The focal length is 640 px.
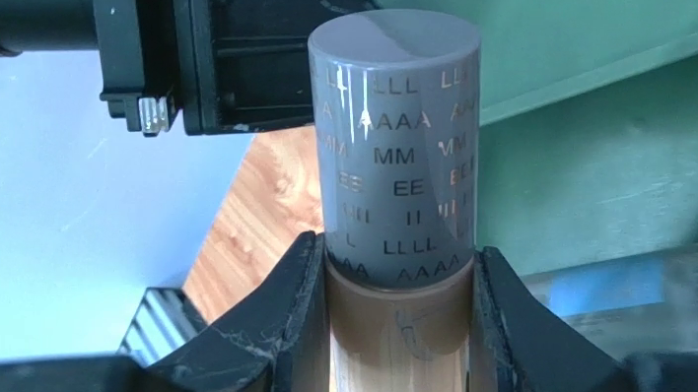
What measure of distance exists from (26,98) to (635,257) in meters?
0.490

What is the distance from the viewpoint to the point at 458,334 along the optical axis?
0.403 ft

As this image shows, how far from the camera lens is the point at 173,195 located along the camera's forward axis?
2.211ft

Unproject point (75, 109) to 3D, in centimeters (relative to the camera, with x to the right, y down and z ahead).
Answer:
(-23.0, -7.4, 56.0)

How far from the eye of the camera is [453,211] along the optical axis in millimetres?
109

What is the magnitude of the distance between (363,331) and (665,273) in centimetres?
12.6

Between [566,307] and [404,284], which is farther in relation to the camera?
[566,307]

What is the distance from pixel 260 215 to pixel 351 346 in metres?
0.501

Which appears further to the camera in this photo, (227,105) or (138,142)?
(138,142)

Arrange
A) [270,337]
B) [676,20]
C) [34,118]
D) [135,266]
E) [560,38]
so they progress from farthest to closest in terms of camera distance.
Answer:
1. [135,266]
2. [34,118]
3. [560,38]
4. [676,20]
5. [270,337]

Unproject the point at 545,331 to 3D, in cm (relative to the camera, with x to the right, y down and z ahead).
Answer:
(2.8, 1.9, 8.9)

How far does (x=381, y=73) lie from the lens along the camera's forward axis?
9.4cm

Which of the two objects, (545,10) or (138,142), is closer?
(545,10)

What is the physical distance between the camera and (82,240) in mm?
645

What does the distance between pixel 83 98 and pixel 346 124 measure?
51.6 centimetres

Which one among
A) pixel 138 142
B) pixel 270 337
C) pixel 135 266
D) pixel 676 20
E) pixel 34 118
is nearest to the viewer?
pixel 270 337

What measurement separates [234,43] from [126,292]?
23.25 inches

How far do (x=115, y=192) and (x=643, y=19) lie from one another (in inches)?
21.84

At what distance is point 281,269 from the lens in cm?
12.0

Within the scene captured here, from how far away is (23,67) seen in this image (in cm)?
51.7

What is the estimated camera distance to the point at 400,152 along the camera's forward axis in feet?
0.328

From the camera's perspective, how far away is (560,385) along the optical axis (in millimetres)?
68

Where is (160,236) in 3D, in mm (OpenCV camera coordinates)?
(-198, 43, 698)
